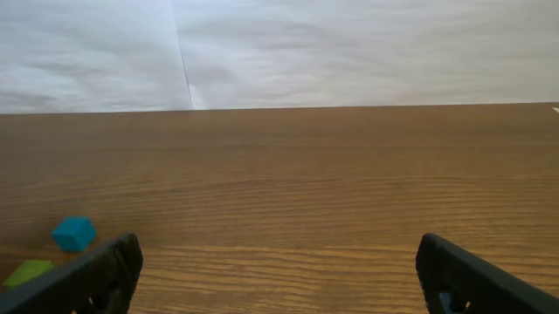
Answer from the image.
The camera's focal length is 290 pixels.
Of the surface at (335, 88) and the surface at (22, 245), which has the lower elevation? the surface at (22, 245)
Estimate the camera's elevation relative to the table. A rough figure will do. roughly 10 inches
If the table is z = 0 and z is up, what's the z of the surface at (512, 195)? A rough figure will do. roughly 0 inches
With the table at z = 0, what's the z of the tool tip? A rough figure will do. roughly 7 inches
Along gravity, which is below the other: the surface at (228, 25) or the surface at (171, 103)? the surface at (171, 103)
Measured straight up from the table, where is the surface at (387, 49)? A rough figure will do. roughly 5 inches
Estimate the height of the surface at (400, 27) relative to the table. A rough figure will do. roughly 6 inches
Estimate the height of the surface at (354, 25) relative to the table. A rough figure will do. roughly 7 inches
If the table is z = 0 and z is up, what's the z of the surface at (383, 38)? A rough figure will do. roughly 6 inches
